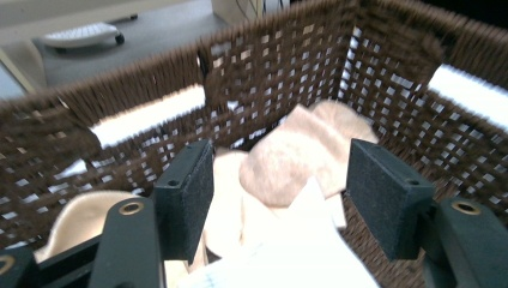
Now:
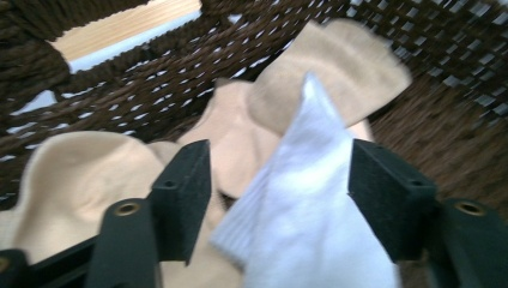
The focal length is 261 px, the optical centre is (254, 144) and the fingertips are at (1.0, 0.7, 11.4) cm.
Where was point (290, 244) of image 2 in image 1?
out of view
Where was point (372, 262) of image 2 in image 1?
out of view
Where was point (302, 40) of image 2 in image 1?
[291, 120]
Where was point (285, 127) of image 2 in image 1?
[269, 198]
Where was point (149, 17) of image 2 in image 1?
[163, 107]
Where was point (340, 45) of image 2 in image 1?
[324, 126]
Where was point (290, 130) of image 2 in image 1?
[274, 200]
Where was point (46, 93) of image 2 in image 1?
[79, 161]
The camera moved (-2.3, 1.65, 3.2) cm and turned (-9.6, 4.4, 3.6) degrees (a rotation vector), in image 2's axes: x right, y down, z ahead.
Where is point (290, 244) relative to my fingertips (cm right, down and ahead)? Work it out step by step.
Match in image 1: out of view, so can't triangulate
Depth by eye ≈ 13.5 cm
Right of the camera = (x - centre x) × depth / focal length = (290 - 254) × 13.5 / 261 = 1.9 cm
Down from the camera = (y - centre y) × depth / focal length = (244 - 144) × 13.5 / 261 = 5.2 cm
Offset = (right, down, depth) - fingertips = (1.9, 5.2, 13.5) - (1.0, 0.7, 11.4) = (0.9, 4.5, 2.1) cm
Between the fingers? no
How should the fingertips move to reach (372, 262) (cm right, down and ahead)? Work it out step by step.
Match in image 1: out of view, so can't triangulate
Depth by eye ≈ 13.2 cm
Right of the camera = (x - centre x) × depth / focal length = (372 - 254) × 13.2 / 261 = 6.0 cm
Down from the camera = (y - centre y) × depth / focal length = (262 - 144) × 13.2 / 261 = 6.0 cm
Offset = (right, down, depth) - fingertips = (6.0, 6.0, 13.2) - (1.0, 0.7, 11.4) = (5.0, 5.3, 1.8) cm
Between the fingers? no
